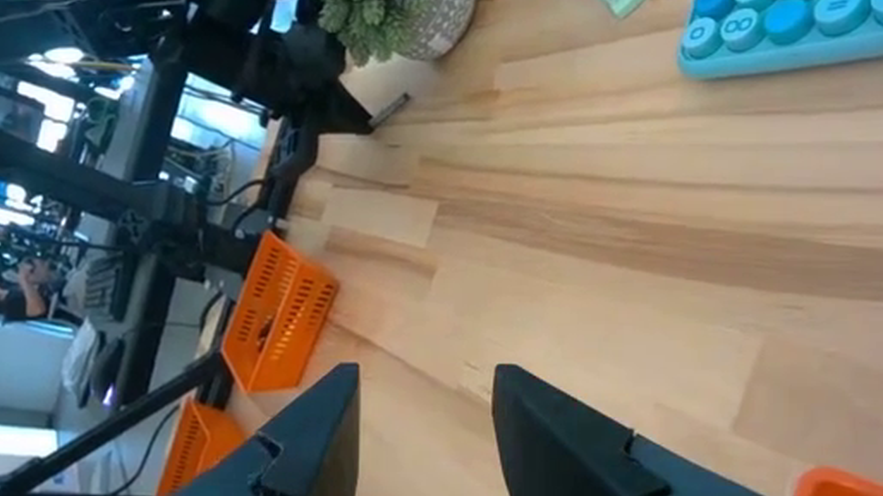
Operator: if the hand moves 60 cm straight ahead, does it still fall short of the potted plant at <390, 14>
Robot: no
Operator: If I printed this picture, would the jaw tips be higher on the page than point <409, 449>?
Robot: yes
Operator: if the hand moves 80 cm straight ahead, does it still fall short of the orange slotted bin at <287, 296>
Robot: no
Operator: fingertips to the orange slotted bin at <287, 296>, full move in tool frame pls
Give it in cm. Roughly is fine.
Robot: 10 to the left, 14 down, 41 forward
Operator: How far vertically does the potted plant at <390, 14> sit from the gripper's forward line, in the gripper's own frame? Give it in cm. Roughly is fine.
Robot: 11 up
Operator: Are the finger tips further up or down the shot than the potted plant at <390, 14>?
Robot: down
